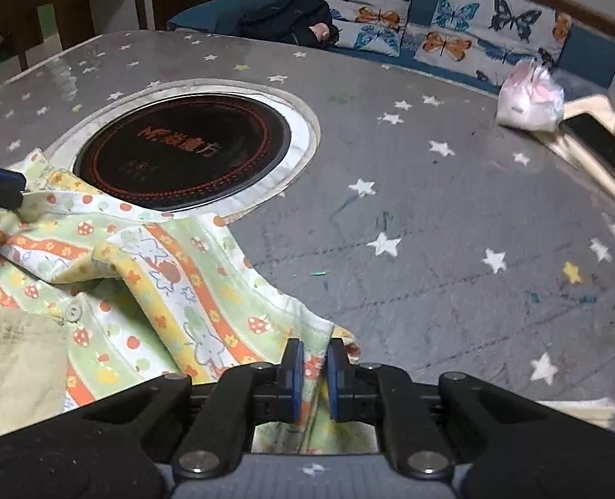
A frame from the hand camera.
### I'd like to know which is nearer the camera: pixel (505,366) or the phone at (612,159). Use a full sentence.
Depth-wise, of pixel (505,366) and the phone at (612,159), the nearer is pixel (505,366).

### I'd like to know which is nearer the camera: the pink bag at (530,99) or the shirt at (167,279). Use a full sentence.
Depth-wise, of the pink bag at (530,99) and the shirt at (167,279), the nearer is the shirt.

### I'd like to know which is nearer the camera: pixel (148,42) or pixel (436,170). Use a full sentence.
Depth-wise, of pixel (148,42) and pixel (436,170), the nearer is pixel (436,170).

